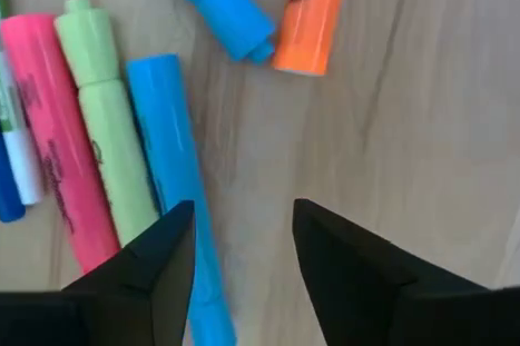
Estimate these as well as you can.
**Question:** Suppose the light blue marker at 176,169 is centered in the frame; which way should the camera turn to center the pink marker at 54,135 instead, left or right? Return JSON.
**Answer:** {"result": "left"}

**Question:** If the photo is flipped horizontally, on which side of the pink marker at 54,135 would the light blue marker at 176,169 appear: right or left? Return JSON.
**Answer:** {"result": "left"}

